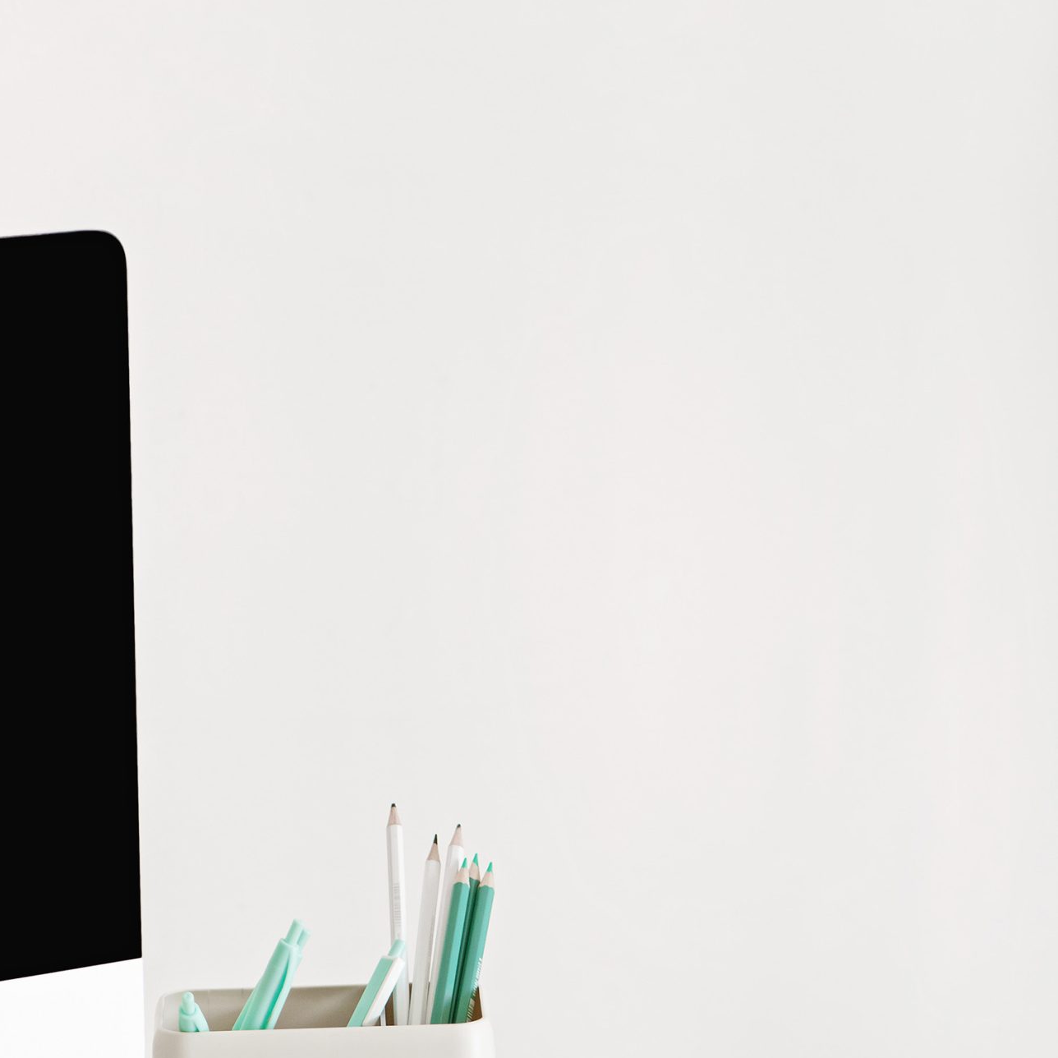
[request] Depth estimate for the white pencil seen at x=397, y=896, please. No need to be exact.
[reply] approximately 1.6 m
